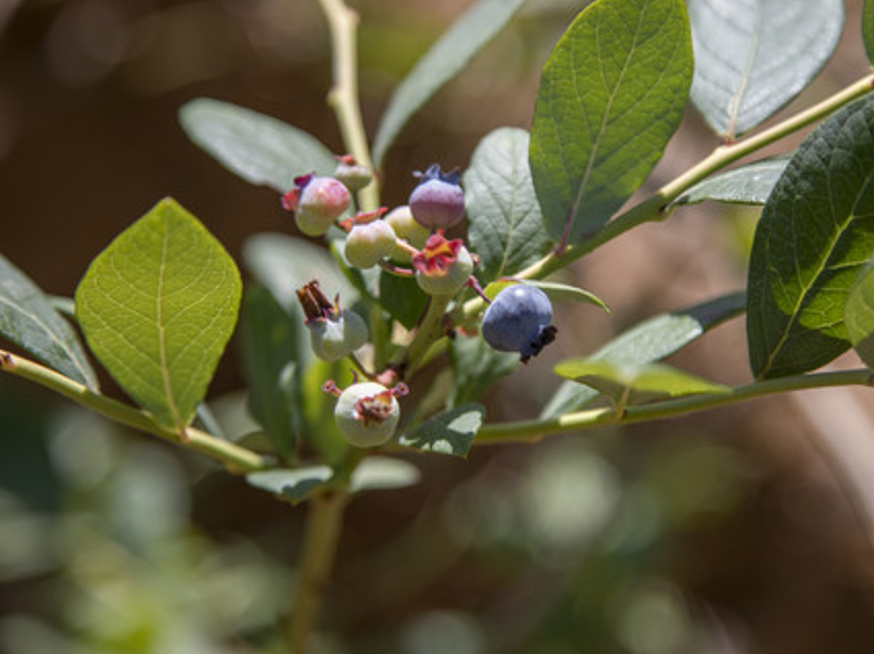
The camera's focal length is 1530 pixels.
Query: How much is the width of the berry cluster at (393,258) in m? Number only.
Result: 0.044
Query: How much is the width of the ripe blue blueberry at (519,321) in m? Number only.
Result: 0.011
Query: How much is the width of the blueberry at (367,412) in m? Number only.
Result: 0.011
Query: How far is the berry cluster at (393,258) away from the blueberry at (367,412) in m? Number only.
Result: 0.027
